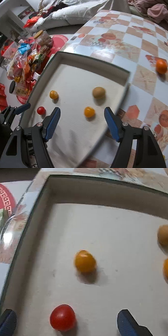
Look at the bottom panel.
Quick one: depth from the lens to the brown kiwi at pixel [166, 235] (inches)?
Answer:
Estimated at 6.4 in.
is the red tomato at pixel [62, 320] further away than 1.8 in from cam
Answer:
yes
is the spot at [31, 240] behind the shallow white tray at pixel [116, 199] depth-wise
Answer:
no
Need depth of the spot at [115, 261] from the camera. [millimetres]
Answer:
163 mm from the camera.
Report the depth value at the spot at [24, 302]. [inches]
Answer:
I'd estimate 5.4 in.
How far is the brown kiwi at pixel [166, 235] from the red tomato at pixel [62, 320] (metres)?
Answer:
About 0.148 m.
